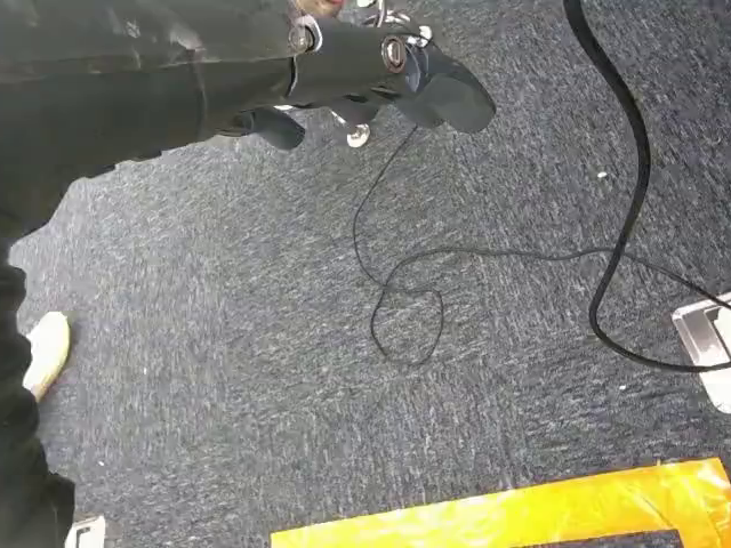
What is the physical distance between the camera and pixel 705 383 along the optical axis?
0.539 metres

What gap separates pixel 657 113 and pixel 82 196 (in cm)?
159.1

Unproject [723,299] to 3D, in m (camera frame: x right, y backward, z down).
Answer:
(0.401, -0.556, 0.029)

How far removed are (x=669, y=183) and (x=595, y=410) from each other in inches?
11.88

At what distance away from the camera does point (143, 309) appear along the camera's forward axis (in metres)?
1.185

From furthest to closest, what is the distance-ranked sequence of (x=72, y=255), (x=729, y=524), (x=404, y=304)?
(x=72, y=255), (x=404, y=304), (x=729, y=524)

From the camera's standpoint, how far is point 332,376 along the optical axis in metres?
0.814

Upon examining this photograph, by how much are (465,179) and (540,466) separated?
437mm

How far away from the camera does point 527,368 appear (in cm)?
64.9

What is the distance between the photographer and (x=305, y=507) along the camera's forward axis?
760mm

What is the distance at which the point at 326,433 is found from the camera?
78.5 centimetres

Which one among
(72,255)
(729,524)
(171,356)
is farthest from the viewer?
(72,255)

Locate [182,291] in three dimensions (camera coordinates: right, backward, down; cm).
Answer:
(-41.7, -112.1, 4.0)

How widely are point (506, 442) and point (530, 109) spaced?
50.2 cm

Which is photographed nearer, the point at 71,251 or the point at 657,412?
the point at 657,412

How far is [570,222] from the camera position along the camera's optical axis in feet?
2.242

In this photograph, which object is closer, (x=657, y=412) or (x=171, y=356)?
(x=657, y=412)

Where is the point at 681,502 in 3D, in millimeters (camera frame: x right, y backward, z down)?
(329, -514, 239)

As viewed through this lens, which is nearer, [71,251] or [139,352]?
[139,352]

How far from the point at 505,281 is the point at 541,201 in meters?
0.128

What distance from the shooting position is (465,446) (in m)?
0.657

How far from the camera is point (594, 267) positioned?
644 millimetres

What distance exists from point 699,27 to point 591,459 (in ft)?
1.940
